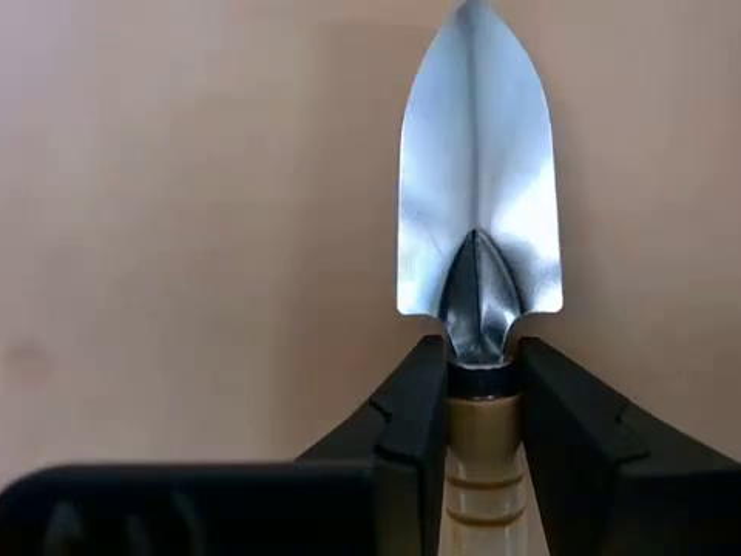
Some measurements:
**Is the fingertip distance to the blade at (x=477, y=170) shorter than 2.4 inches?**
Yep

